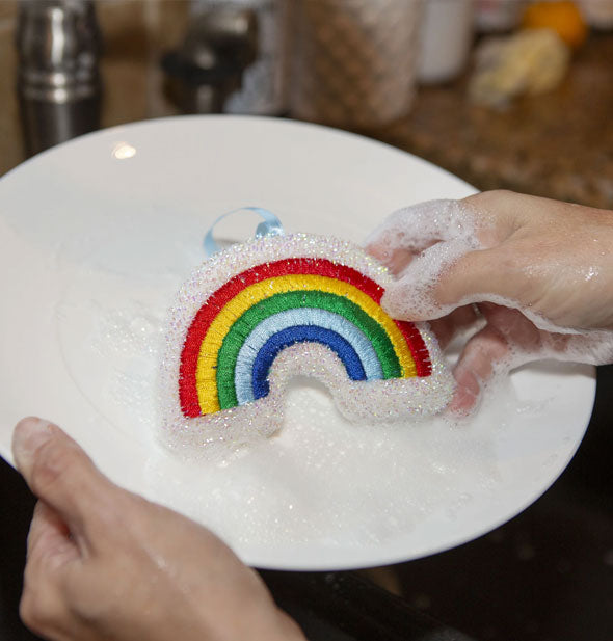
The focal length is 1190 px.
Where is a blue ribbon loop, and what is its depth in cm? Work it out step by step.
Pixel: (260, 230)
Opposite edges: (204, 240), (277, 218)
Span in pixels = √((277 - 204)² + (240 - 218)²) = 76 px
True span ≈ 3.0 cm
Distance = focal length × true span / span in pixels = 1190 × 3.0 / 76 = 47.0 cm
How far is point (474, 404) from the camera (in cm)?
44.2
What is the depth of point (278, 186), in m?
0.507
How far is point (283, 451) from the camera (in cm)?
42.2
